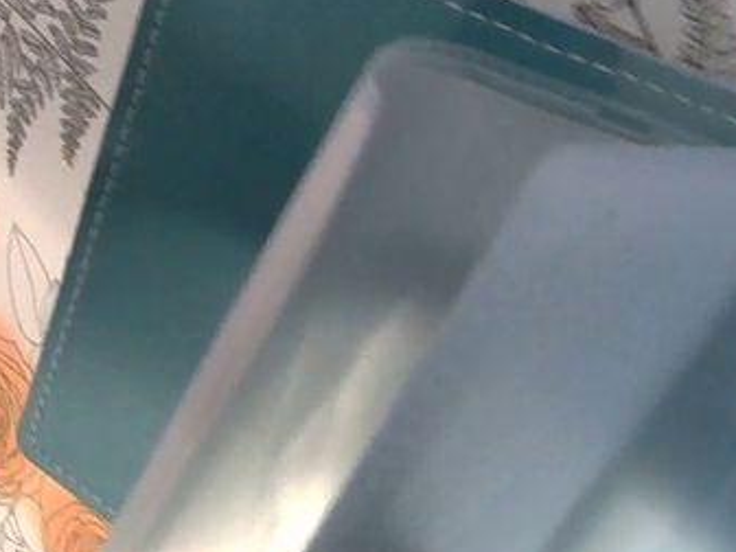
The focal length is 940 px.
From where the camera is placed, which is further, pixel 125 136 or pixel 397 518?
pixel 125 136

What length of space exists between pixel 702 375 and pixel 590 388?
15 millimetres

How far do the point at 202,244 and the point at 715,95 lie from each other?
6.6 centimetres

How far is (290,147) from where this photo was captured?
12.6cm

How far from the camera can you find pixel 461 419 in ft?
0.298

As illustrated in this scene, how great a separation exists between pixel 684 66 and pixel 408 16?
0.033 meters

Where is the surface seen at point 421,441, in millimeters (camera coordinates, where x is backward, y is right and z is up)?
(-90, 5, -15)

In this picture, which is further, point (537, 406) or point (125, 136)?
point (125, 136)

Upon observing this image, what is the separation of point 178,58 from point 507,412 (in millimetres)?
68

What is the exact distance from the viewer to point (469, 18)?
0.120m

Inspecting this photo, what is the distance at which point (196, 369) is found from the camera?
132mm

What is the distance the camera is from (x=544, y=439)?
0.098 metres

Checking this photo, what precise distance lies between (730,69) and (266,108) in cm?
5.4

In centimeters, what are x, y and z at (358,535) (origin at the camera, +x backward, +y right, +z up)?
(-9.3, -0.1, -2.5)

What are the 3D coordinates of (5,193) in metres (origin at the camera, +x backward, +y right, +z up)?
(-0.193, -0.078, 0.018)

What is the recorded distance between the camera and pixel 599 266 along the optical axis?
0.088 m

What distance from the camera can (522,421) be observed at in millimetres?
95

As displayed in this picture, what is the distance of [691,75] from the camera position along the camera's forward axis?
123 millimetres

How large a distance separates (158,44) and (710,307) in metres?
0.077

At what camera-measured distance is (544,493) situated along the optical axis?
0.104m

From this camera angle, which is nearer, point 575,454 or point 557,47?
point 575,454
